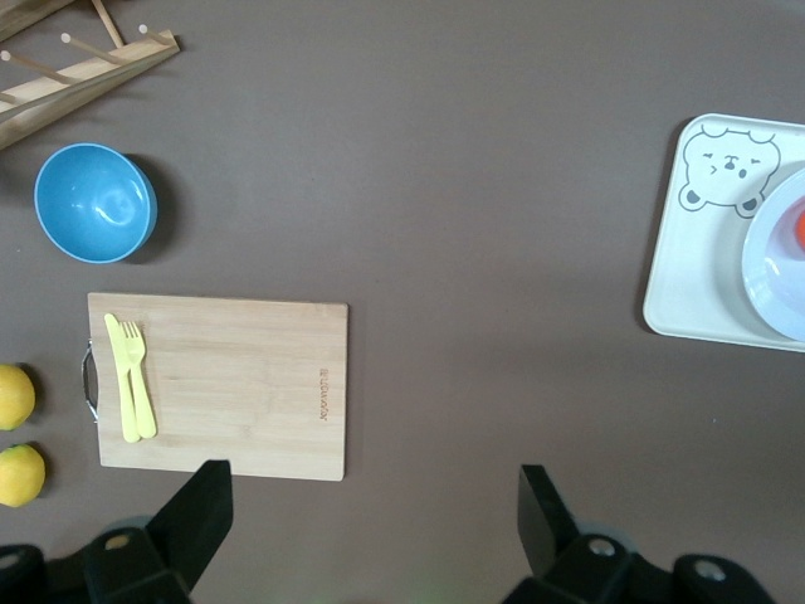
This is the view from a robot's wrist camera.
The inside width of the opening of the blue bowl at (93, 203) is 12.2cm.
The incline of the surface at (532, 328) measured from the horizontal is 0°.
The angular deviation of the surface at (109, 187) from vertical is 74°.
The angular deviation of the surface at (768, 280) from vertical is 85°.
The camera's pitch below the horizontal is 81°.
